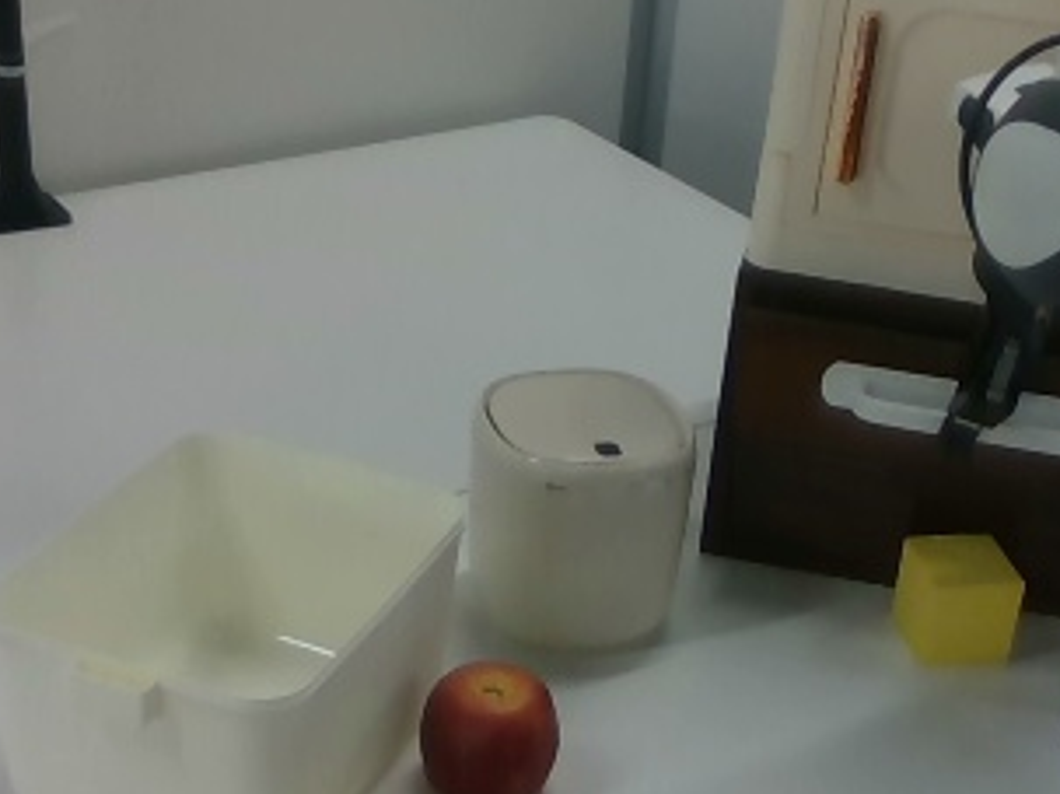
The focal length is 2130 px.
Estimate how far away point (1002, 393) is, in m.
1.18
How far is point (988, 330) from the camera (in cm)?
119.9
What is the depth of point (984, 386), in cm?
117.4
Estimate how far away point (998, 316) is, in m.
1.20
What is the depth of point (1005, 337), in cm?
117.3
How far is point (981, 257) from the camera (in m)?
1.17
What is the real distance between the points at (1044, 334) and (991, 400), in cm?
5.1
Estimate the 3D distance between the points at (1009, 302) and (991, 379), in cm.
4.5
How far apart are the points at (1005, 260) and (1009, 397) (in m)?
0.20
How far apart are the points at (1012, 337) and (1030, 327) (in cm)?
1.4
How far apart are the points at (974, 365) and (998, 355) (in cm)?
4.0
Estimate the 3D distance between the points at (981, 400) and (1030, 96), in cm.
24.4
